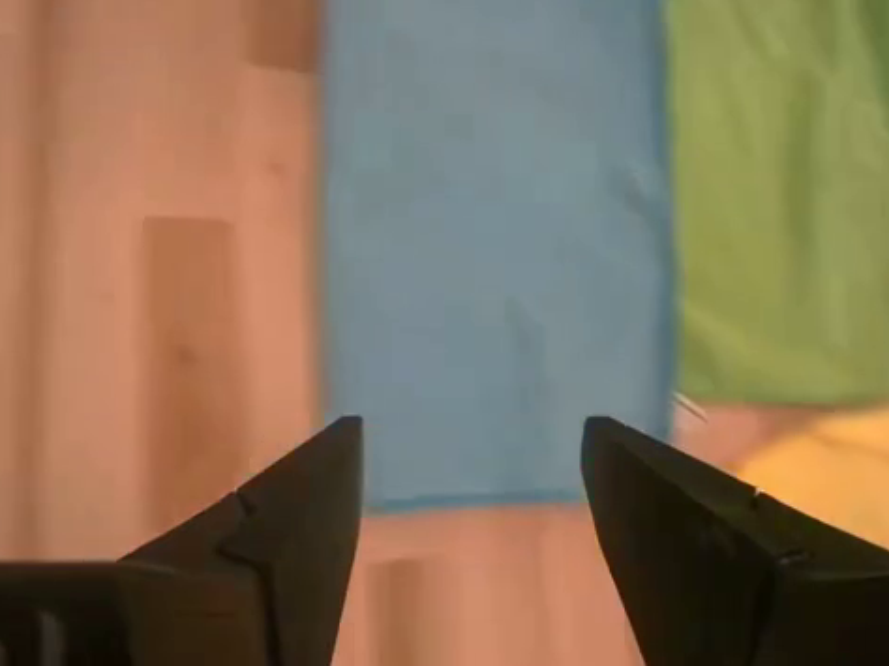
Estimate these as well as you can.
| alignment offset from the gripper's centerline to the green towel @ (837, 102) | 27.5 cm right, then 6.0 cm up |
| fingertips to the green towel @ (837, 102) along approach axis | 34.7 cm |
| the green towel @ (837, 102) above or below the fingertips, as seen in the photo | above |
